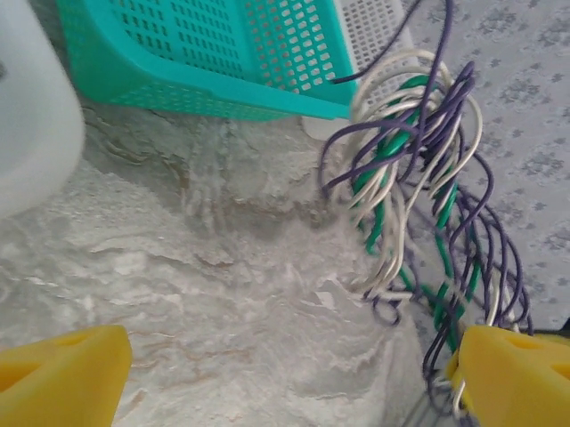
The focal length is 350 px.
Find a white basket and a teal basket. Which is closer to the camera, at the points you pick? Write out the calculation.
White basket: at (370, 21), depth: about 59.5 cm
Teal basket: at (244, 60), depth: about 38.9 cm
Depths: 38.9 < 59.5
Answer: teal basket
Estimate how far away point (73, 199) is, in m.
0.225
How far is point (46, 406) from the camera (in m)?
0.065
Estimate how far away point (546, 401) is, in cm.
6.4
